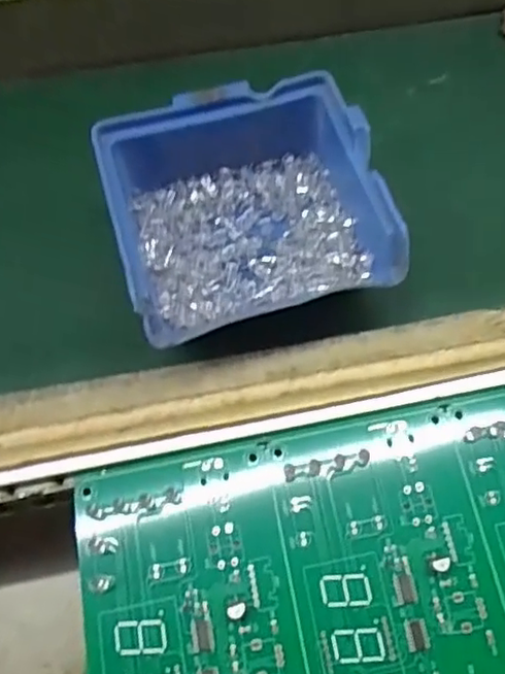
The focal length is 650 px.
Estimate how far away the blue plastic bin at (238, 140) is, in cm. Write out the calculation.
Opposite edges: (121, 262), (389, 187)
Physical size ≈ 11.4 cm
Apparent size = √((389 − 121)² + (262 − 187)²) = 278 px
Depth = focal length × physical size ÷ apparent size = 650 × 11.4 ÷ 278 = 26.7 cm
